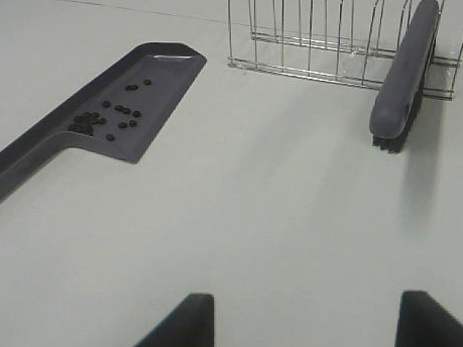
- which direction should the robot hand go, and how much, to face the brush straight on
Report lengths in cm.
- Jog 9.6 cm to the right and 1.8 cm up.
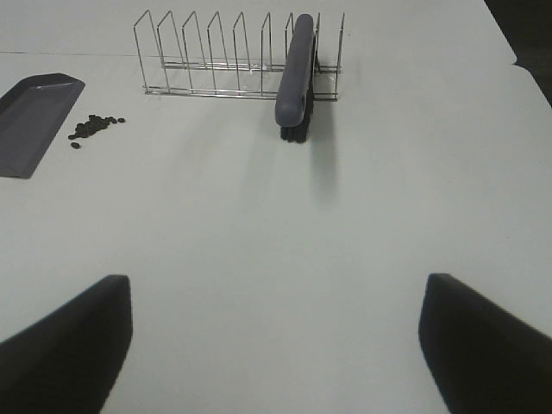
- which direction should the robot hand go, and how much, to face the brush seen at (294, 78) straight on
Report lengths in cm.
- Jog 2.7 cm to the right and 2.1 cm up.
